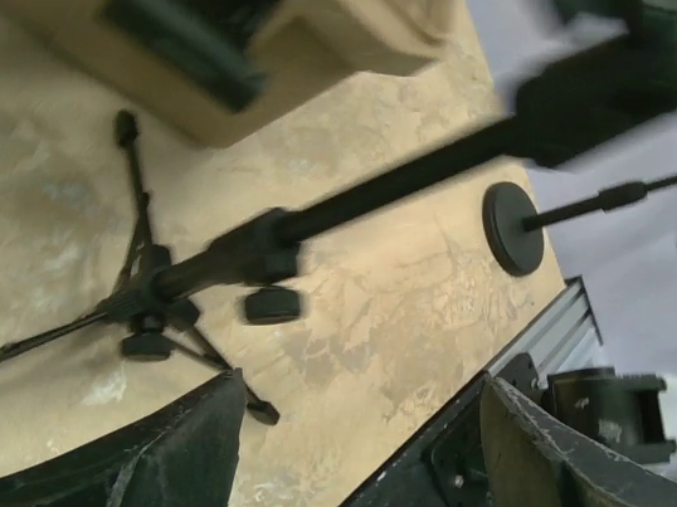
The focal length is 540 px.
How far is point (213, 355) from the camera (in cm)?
30.7
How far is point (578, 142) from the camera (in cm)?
10.7
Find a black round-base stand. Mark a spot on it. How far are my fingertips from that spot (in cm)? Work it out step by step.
Where the fingertips would meet: pixel (362, 386), depth: about 14.8 cm
Black round-base stand: pixel (515, 243), depth: about 59.5 cm
Ahead = object depth - fingertip depth = 59.5 - 14.8 = 44.7 cm
Right of the fingertips: about 14.3 cm
Down from the fingertips: about -8.4 cm
Distance = sqrt(ahead^2 + right^2 + down^2) = sqrt(44.7^2 + 14.3^2 + (-8.4)^2) = 47.7 cm
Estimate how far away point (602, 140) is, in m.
0.10
